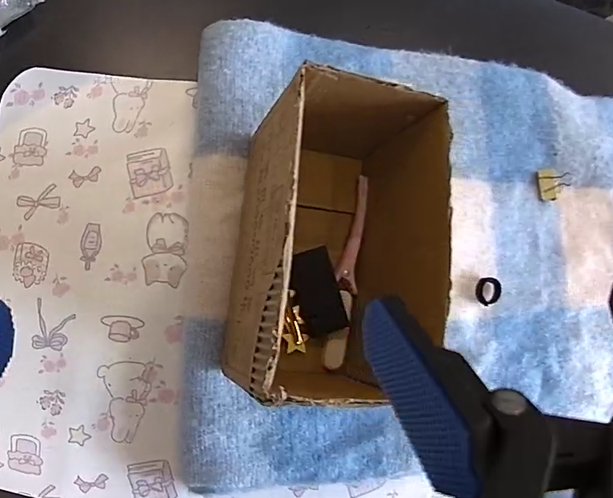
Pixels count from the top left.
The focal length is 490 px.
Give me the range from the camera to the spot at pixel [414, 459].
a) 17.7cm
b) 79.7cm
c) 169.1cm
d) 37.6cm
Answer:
d
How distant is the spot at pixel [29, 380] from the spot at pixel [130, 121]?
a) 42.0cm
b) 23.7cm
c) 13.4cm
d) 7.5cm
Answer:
b
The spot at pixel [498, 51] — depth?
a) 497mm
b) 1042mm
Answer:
a
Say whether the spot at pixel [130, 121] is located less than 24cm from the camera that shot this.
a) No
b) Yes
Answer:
a
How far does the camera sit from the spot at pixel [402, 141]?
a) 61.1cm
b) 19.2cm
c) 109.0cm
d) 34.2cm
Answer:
d
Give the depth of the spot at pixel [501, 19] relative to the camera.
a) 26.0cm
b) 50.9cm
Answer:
b
